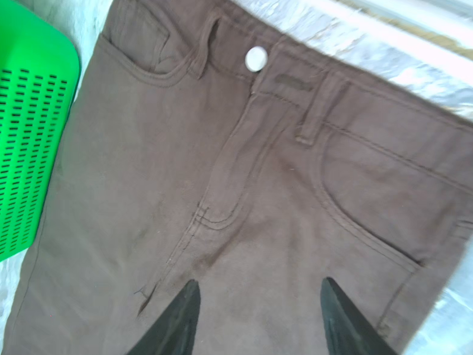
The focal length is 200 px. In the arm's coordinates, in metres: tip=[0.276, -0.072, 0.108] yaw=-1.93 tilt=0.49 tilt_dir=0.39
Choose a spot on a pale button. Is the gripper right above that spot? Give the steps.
Pale button: pixel (257, 56)
Where the gripper would land: (292, 221)
Error right in the picture ≈ -0.032 m
Error up in the picture ≈ 0.136 m
Picture right, in the arm's axes = (cos(yaw), sin(yaw)) = (cos(-1.93), sin(-1.93)) = (-0.352, -0.936)
Picture up, in the arm's axes = (-sin(yaw), cos(yaw)) = (0.936, -0.352)
Move = error right × picture right + error up × picture up = -0.032 × (-0.352, -0.936) + 0.136 × (0.936, -0.352) = (0.139, -0.018) m
Goal = tip + move = (0.276, -0.072) + (0.139, -0.018) = (0.415, -0.090) m
Distance to move = √(0.139² + (-0.018)²) = 0.140 m
Lined up (within 0.02 m)? 0.140 ≥ 0.02, so no
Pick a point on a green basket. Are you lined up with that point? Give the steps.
Green basket: pixel (32, 60)
Where the gripper would land: (292, 221)
Error right in the picture ≈ -0.241 m
Error up in the picture ≈ 0.140 m
Picture right, in the arm's axes = (cos(yaw), sin(yaw)) = (cos(-1.93), sin(-1.93)) = (-0.352, -0.936)
Picture up, in the arm's axes = (-sin(yaw), cos(yaw)) = (0.936, -0.352)
Move = error right × picture right + error up × picture up = -0.241 × (-0.352, -0.936) + 0.140 × (0.936, -0.352) = (0.216, 0.176) m
Goal = tip + move = (0.276, -0.072) + (0.216, 0.176) = (0.492, 0.104) m
Distance to move = √(0.216² + 0.176²) = 0.279 m
Lined up (within 0.02 m)? 0.279 ≥ 0.02, so no
